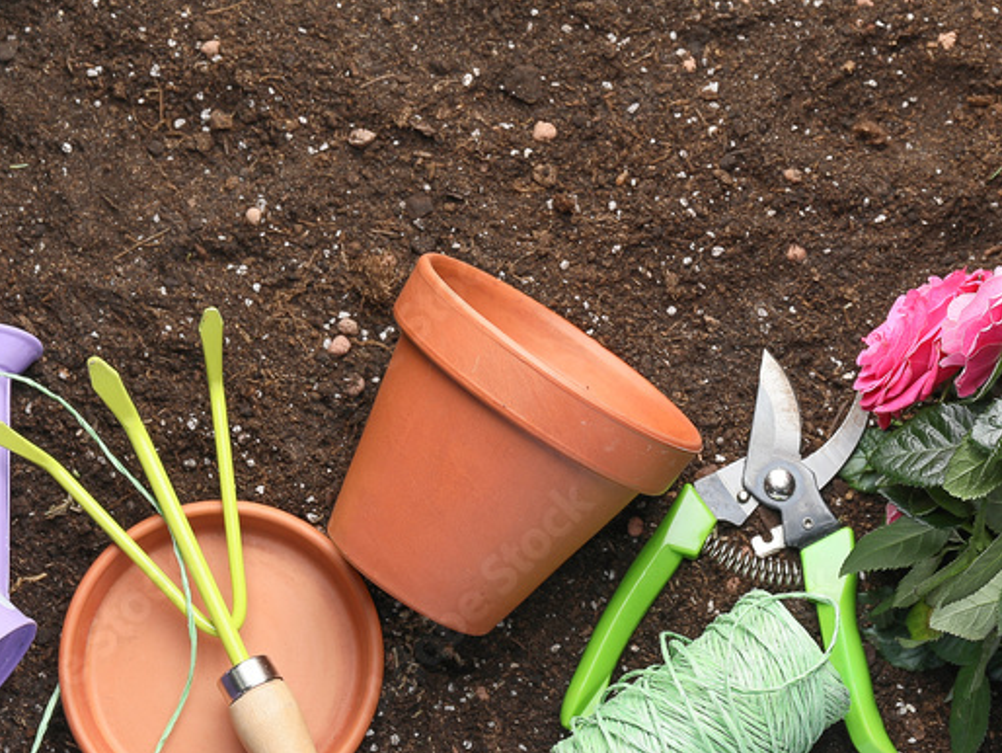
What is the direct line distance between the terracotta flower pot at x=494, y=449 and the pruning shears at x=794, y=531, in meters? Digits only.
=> 0.161
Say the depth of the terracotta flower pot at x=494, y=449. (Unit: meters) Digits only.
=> 0.701
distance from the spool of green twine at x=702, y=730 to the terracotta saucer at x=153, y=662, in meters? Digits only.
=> 0.261
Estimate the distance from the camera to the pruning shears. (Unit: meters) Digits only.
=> 0.777
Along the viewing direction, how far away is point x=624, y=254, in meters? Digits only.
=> 0.805
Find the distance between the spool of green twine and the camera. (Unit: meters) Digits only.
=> 0.723
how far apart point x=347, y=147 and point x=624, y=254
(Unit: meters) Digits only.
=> 0.143
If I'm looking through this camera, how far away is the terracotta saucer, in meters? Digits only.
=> 0.788
